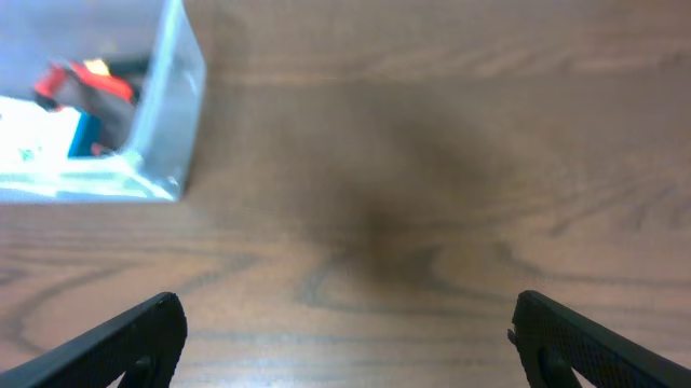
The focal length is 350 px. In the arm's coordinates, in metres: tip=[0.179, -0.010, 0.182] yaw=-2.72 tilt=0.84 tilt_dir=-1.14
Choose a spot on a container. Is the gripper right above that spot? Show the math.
Container: at (54, 30)
Where the gripper would land: (344, 335)
Offset right in the picture ≈ -0.295 m
Offset up in the picture ≈ 0.280 m
Picture right, in the arm's axes = (cos(yaw), sin(yaw)) = (cos(-2.72), sin(-2.72)) = (-0.912, -0.409)
Picture up, in the arm's axes = (-sin(yaw), cos(yaw)) = (0.409, -0.912)
Move = offset right × picture right + offset up × picture up = -0.295 × (-0.912, -0.409) + 0.280 × (0.409, -0.912) = (0.384, -0.135) m
Goal = tip + move = (0.179, -0.010) + (0.384, -0.135) = (0.563, -0.145) m
Length of the move = √(0.384² + (-0.135)²) = 0.407 m
Lined up (within 0.02 m)? 0.407 ≥ 0.02, so no
